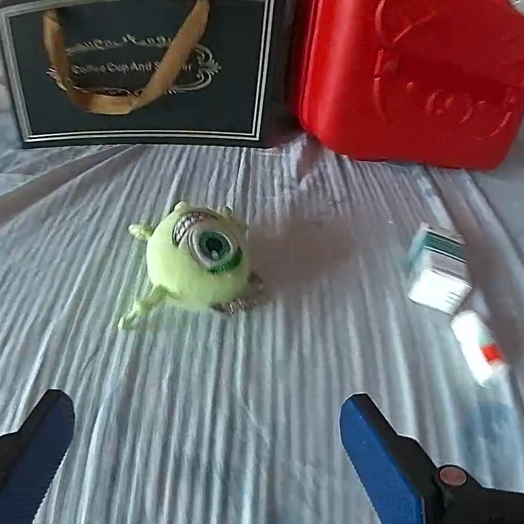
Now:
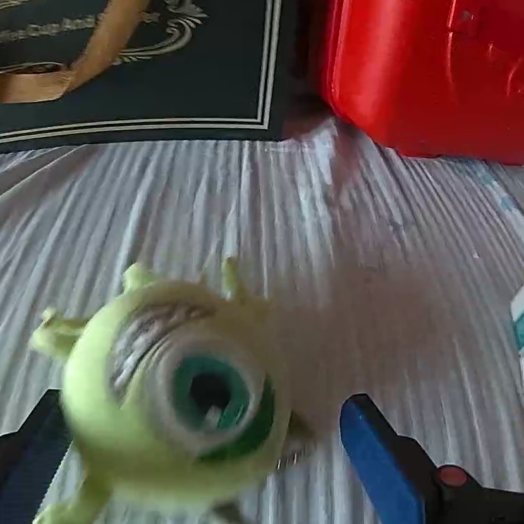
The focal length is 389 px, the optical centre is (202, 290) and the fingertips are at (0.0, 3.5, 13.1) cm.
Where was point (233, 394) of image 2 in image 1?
[223, 247]
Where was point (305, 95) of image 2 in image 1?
[289, 118]
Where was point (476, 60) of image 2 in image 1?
[398, 94]
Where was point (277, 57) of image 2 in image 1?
[265, 94]
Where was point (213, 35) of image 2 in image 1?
[225, 79]
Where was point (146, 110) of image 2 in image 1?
[181, 125]
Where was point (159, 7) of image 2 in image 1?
[193, 61]
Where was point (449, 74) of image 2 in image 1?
[377, 105]
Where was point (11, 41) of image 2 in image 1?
[95, 72]
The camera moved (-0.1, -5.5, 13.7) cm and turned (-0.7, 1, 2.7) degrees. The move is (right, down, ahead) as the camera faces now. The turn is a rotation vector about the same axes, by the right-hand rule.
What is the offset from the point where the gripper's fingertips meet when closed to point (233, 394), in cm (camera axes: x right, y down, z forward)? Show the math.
In image 1: (223, 247)
Lens distortion: small
Without the rotation = (223, 247) rotated by (0.7, -1, -2.7) degrees = (214, 241)
Disparity in y = 241 - 394 = -153 px
Pixels from centre = 241 - 290 = -49 px
Depth = (focal length × move down - pixels from centre × move ahead) / disparity = (389 × (-5.5) - (-49) × 13.7) / (-153) = (-2139.5 - (-671.3)) / (-153) = -1468.2 / (-153) = 9.6 cm
Right of the camera = (x - centre x) × depth / focal length = (233 - 202) × 9.6 / 389 = 0.8 cm
Down from the camera = (y - centre y) × depth / focal length = (394 - 290) × 9.6 / 389 = 2.6 cm
Offset = (right, down, depth) - fingertips = (0.8, 2.6, 9.6) - (0.0, 3.5, 13.1) = (0.8, -0.9, -3.5) cm
Would the fingertips close on that exact spot? maybe
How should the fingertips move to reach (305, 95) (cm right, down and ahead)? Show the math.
In image 1: (289, 118)
Lens distortion: too large to triangulate
Depth by eye ≈ 28.0 cm
Right of the camera ≈ 8.4 cm
Down from the camera ≈ -15.9 cm
Offset = (right, down, depth) - fingertips = (8.4, -15.9, 28.0) - (0.0, 3.5, 13.1) = (8.4, -19.4, 14.9) cm
Would the fingertips close on that exact spot? no
